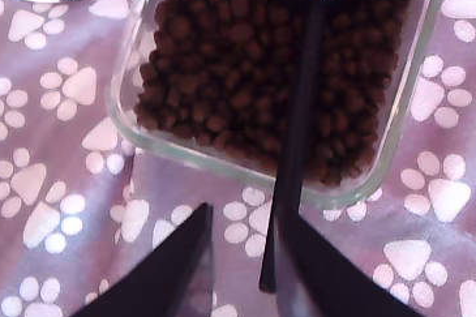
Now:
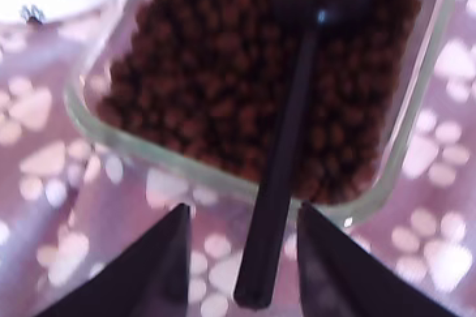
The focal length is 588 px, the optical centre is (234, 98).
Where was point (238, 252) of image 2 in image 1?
[270, 198]
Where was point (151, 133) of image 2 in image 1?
[184, 129]
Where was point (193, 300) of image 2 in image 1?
[237, 241]
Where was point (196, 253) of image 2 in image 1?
[234, 203]
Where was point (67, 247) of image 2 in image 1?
[132, 210]
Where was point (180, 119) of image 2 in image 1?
[207, 113]
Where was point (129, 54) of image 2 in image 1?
[154, 56]
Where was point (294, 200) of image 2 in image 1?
[305, 184]
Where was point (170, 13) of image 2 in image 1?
[185, 8]
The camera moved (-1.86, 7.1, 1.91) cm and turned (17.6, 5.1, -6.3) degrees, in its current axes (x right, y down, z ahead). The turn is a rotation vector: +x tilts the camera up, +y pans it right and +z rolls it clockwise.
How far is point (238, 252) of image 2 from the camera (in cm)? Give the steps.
Match in image 1: (270, 198)
Lens distortion: small
Corrected for the turn = (270, 198) rotated by (-17.6, -5.1, 6.3) degrees = (195, 401)
Shift in y = 401 - 252 = 149 px
Pixels from centre = 401 - 98 = 303 px
Depth = (focal length * move down - pixels from centre * move ahead) / shift = (588 * 7.1 - 303 * 1.91) / 149 = (4174.8 - 578.73) / 149 = 3596.07 / 149 = 24.1 cm
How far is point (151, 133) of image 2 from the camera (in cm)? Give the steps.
Match in image 1: (184, 129)
Lens distortion: small
Corrected for the turn = (184, 129) rotated by (-17.6, -5.1, 6.3) degrees = (111, 311)
Shift in y = 311 - 133 = 178 px
Pixels from centre = 311 - 98 = 213 px
Depth = (focal length * move down - pixels from centre * move ahead) / shift = (588 * 7.1 - 213 * 1.91) / 178 = (4174.8 - 406.83) / 178 = 3767.97 / 178 = 21.2 cm
